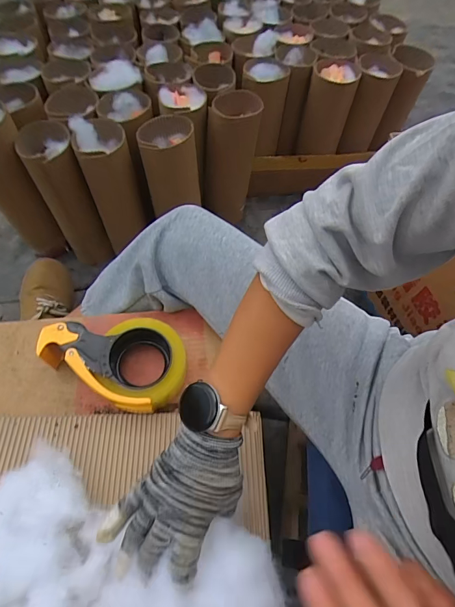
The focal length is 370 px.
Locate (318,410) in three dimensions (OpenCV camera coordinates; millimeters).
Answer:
(105, 123, 425)

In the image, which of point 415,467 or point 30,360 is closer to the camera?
point 415,467

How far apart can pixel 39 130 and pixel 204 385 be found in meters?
0.54

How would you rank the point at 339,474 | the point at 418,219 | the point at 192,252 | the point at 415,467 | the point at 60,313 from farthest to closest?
the point at 60,313, the point at 192,252, the point at 339,474, the point at 415,467, the point at 418,219

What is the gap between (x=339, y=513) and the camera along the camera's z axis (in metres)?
0.50

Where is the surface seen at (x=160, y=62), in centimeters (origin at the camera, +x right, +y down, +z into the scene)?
(-12.6, -45.7, 69.8)

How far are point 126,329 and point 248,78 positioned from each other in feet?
1.79

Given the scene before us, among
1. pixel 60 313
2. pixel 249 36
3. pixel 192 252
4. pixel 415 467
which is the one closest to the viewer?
pixel 415 467

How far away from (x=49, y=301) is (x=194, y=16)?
0.62 metres

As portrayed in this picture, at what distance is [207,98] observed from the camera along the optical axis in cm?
66.9

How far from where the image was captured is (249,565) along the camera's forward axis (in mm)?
314

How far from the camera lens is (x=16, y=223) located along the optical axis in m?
0.70

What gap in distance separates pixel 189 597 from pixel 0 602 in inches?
5.96

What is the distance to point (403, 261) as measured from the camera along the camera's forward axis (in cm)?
27.7

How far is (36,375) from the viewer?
18.79 inches

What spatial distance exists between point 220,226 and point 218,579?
0.38 metres

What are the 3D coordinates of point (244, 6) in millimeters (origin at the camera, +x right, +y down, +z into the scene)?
(36, -625, 775)

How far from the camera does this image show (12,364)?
0.48m

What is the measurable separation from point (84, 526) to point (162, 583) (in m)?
0.10

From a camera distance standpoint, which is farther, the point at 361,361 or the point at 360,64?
the point at 360,64

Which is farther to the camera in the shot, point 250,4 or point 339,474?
point 250,4

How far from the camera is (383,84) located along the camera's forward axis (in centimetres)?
79.1

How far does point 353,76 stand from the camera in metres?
0.79
